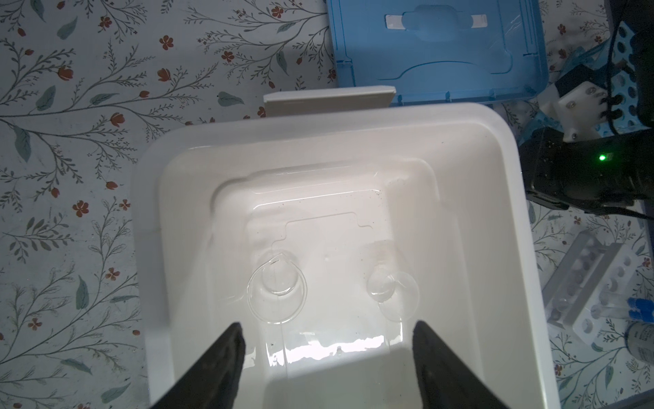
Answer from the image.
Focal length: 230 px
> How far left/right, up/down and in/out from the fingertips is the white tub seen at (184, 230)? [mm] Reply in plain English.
The gripper-frame move from the fingertips to the white tub is 86 mm to the left, 11 mm up and 59 mm forward.
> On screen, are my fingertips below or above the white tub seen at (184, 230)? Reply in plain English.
The fingertips appear below the white tub seen at (184, 230) in the image.
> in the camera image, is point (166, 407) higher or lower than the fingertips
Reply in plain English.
Point (166, 407) is lower in the camera image.
